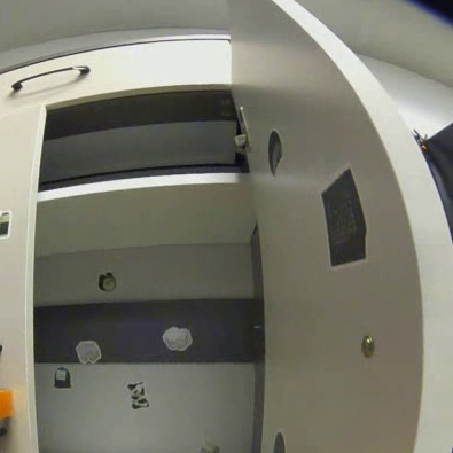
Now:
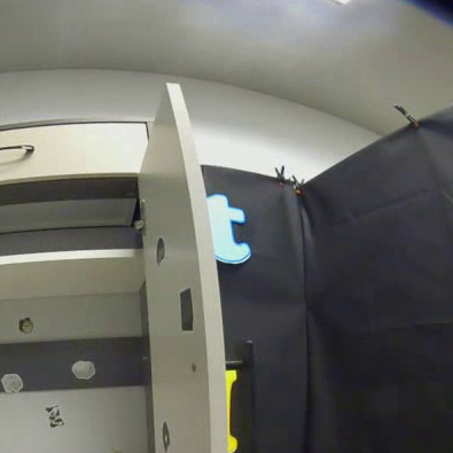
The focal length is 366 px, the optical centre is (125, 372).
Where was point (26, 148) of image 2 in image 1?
[80, 69]
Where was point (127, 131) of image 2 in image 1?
[204, 45]
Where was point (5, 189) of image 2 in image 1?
[59, 115]
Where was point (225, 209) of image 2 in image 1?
hidden
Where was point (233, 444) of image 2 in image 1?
hidden
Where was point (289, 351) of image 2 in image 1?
hidden
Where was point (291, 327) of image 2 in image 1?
hidden
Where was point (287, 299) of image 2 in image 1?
hidden
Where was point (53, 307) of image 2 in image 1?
[142, 261]
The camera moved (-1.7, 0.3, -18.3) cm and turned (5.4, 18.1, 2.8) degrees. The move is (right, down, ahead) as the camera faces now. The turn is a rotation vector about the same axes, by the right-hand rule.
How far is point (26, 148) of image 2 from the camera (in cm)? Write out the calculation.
Same point in image 1: (80, 69)
Lens distortion: too large to triangulate
Depth by eye ≈ 52.5 cm
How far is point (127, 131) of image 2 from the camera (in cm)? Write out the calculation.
Same point in image 1: (204, 45)
Lens distortion: too large to triangulate
Depth by eye ≈ 55.2 cm
